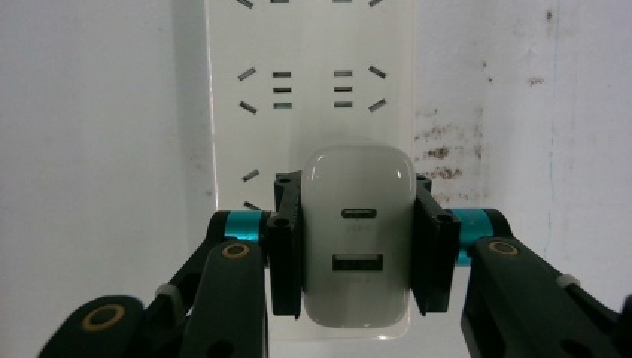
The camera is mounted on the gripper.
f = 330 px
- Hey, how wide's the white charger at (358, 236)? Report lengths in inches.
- 1.1 inches
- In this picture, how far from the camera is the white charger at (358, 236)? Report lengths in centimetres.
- 8.7 centimetres
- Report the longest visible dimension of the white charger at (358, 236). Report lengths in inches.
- 2.0 inches
